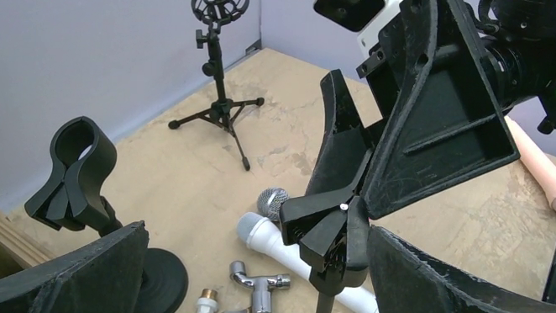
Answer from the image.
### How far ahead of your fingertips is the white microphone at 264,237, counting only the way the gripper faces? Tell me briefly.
That'd be 17.8 centimeters.

